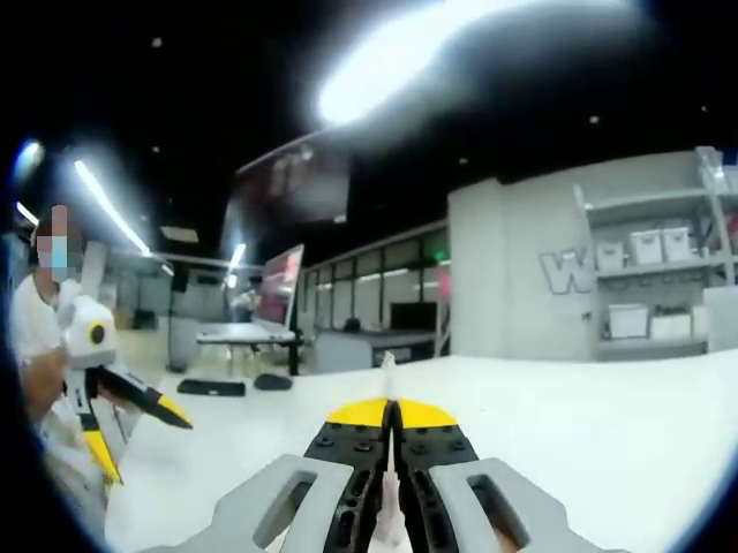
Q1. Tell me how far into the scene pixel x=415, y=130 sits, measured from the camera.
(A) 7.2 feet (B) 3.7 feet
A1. (A) 7.2 feet

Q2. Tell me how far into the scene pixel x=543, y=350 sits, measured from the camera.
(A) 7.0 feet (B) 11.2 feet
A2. (A) 7.0 feet

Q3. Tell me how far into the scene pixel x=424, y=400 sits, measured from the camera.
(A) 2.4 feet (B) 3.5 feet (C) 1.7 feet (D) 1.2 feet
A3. (C) 1.7 feet

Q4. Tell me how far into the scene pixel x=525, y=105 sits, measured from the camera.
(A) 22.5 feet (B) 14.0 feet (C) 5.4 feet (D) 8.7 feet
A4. (C) 5.4 feet

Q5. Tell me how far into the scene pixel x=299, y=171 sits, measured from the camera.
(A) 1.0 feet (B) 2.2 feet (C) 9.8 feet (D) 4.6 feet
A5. (B) 2.2 feet

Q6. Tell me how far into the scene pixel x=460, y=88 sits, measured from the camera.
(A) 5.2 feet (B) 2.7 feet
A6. (A) 5.2 feet

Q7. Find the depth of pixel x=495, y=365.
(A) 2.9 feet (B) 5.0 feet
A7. (A) 2.9 feet

